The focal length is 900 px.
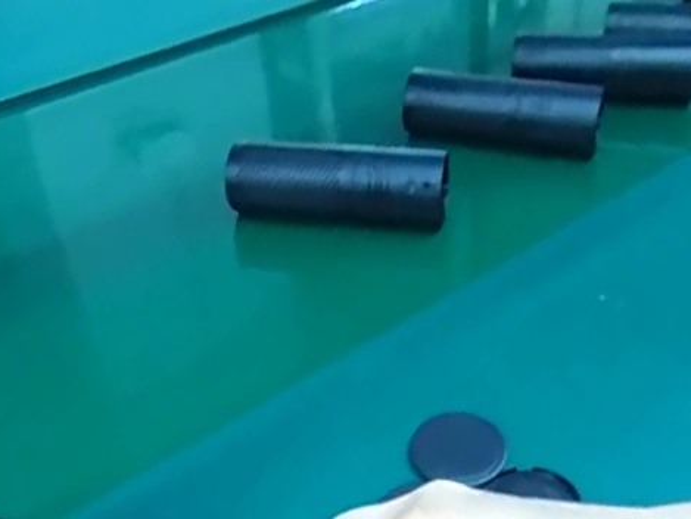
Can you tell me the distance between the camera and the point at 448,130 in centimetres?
76.3

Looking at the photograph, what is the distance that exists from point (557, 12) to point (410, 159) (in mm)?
1969

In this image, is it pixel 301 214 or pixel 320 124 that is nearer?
pixel 301 214

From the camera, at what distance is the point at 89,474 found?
2355 millimetres

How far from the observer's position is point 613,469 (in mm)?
1066

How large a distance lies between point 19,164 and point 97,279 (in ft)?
1.311

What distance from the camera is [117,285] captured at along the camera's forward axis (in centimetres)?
233.9

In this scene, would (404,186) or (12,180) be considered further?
(12,180)

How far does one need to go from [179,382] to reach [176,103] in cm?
74.4

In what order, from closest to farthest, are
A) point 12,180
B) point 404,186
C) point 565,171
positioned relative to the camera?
point 404,186, point 565,171, point 12,180

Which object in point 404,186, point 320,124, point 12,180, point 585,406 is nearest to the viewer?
point 404,186

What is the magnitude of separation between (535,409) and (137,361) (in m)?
1.536

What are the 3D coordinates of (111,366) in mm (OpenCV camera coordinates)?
(-609, 278, 2364)

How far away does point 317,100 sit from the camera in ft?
7.605

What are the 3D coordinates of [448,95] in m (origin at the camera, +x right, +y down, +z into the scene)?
(0.085, -0.136, 0.744)

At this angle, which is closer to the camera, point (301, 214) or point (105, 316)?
point (301, 214)

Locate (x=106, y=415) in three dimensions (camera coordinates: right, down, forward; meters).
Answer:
(-0.623, 0.406, 2.373)

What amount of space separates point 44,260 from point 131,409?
463 millimetres

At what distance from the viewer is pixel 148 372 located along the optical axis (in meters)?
2.376

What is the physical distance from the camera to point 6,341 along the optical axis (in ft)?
7.449

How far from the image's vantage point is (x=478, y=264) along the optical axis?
85.4 cm

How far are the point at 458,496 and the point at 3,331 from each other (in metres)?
2.183

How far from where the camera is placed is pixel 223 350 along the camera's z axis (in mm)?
2444
